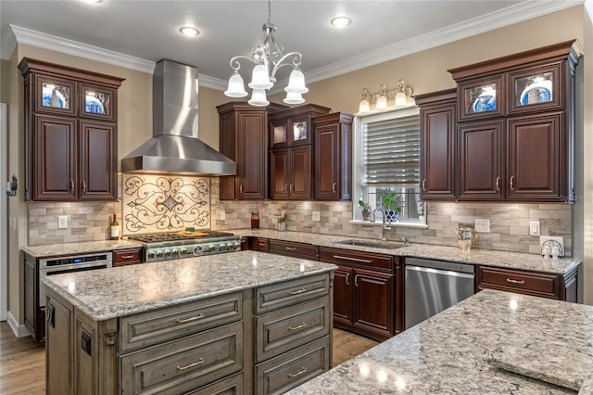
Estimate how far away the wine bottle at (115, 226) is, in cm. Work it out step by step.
Edges: (114, 212), (114, 239)
True size ≈ 31.6 cm
Size in pixels = 239 - 212 = 27 px
Focal length ≈ 380 px
Depth = focal length * true size / size in pixels = 380 * 31.6 / 27 = 444.7 cm
